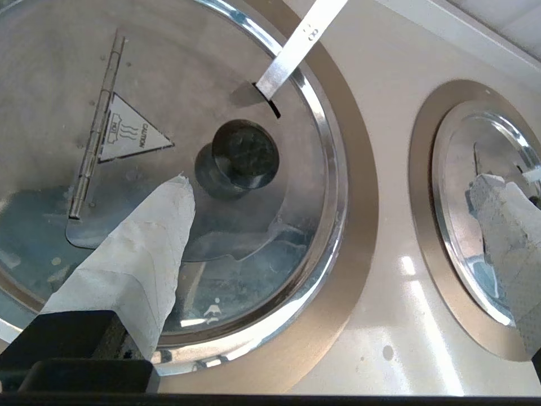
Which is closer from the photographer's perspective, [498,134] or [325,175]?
[325,175]

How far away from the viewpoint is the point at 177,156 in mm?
227

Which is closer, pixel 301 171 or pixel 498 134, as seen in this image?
pixel 301 171

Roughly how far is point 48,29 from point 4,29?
0.064 feet

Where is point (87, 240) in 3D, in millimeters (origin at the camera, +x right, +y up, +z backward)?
(-92, -19, -192)

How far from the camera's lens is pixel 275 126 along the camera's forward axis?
0.869 feet

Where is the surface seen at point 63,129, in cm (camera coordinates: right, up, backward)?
(-10.9, 3.9, -20.3)

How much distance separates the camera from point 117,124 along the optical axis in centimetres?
21.7

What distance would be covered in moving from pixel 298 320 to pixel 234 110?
14.6cm

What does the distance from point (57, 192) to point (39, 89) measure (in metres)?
0.056

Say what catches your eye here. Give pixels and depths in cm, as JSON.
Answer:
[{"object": "lid", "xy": [25, 84], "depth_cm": 19.9}]

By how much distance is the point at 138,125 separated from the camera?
222 millimetres

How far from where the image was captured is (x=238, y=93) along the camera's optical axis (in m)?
0.257

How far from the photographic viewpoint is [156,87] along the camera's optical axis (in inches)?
9.20

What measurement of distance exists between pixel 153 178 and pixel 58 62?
3.12 inches

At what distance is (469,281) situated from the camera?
317mm

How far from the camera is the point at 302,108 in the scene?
28.1 centimetres

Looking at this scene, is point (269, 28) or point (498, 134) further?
point (498, 134)
